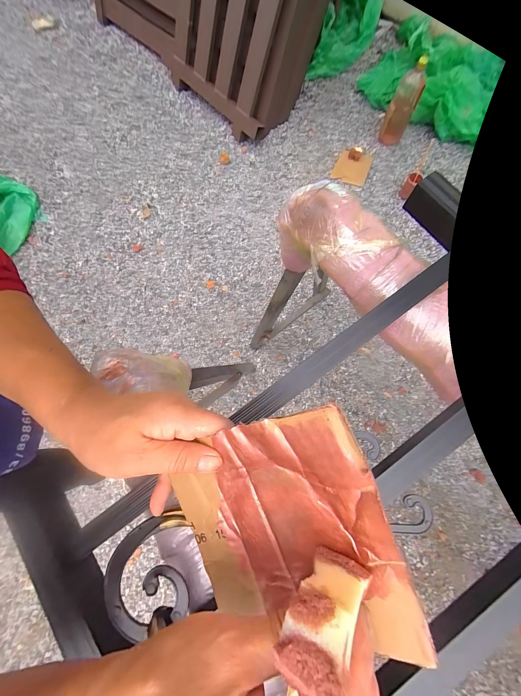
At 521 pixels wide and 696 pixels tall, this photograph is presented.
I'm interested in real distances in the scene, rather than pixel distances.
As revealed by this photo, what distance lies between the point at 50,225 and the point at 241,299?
83.0 centimetres

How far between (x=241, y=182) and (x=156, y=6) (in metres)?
0.74

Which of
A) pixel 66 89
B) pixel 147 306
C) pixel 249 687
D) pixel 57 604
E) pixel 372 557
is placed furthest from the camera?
pixel 66 89

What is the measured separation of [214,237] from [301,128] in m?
0.76

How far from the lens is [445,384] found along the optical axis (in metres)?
0.32

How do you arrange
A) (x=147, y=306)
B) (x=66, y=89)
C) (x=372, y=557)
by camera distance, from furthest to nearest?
(x=66, y=89) > (x=147, y=306) > (x=372, y=557)

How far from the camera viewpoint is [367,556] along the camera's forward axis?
156mm

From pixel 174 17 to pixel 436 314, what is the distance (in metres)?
1.57

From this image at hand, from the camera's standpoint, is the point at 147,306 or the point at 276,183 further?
the point at 276,183

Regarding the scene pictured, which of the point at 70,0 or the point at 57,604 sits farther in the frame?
the point at 70,0

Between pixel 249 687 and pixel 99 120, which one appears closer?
pixel 249 687

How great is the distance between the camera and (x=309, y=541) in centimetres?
17.4

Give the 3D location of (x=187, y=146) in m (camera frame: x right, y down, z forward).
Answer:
(-0.325, -0.892, 1.131)

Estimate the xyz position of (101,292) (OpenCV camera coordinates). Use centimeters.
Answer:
(-61.5, -21.5, 99.0)

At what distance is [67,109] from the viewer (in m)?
1.08

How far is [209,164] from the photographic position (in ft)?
3.68

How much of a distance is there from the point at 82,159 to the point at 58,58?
19.84 inches

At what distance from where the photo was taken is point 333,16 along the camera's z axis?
1395mm

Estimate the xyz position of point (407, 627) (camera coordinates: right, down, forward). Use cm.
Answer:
(8.3, 15.8, 14.5)

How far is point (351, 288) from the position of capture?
352 millimetres

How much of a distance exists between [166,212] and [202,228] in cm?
16.1

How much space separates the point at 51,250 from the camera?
1.01 meters

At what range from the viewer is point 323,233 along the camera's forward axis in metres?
0.36
